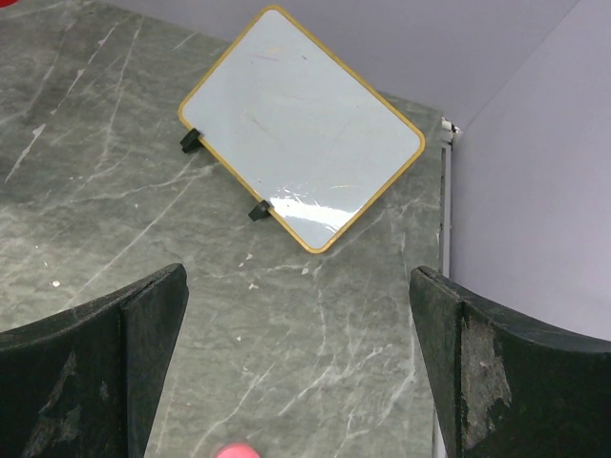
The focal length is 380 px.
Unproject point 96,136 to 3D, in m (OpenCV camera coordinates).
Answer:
(-0.306, -0.127, 0.527)

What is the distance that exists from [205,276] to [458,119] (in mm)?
543

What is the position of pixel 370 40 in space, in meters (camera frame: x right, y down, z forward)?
(0.095, -0.304, 0.610)

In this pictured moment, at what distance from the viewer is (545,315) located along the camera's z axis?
394mm

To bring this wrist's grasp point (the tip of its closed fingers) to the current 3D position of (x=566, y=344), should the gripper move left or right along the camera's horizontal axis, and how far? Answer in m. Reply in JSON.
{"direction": "right", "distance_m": 0.050}

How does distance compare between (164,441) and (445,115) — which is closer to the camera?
(164,441)

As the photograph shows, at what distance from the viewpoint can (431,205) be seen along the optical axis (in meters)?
0.61

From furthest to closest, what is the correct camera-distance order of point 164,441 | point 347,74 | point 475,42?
1. point 475,42
2. point 347,74
3. point 164,441

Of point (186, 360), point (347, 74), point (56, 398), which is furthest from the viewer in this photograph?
point (347, 74)

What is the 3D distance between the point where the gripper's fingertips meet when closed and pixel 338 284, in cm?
37.0

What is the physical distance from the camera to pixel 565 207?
408 millimetres

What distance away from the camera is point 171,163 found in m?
0.54

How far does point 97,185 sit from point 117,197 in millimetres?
32

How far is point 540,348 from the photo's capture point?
0.223 feet

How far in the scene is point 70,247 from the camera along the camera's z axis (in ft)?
1.49

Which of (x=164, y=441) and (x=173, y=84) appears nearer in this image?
(x=164, y=441)

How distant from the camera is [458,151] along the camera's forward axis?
709 mm

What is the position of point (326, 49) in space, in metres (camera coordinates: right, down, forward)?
(0.018, -0.237, 0.500)

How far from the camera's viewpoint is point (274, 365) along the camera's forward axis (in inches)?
17.65

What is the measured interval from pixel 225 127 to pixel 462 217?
40.4 cm

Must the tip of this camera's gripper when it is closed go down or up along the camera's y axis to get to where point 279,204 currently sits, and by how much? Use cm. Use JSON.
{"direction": "up", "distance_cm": 4.6}

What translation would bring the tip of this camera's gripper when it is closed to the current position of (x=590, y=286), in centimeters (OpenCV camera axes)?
(26.6, 4.0, 20.1)

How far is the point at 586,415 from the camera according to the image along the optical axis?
60 millimetres

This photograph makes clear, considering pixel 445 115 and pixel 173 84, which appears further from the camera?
pixel 445 115

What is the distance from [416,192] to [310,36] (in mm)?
286

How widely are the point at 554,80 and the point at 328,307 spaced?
0.42 meters

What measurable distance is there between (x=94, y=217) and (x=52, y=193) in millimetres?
64
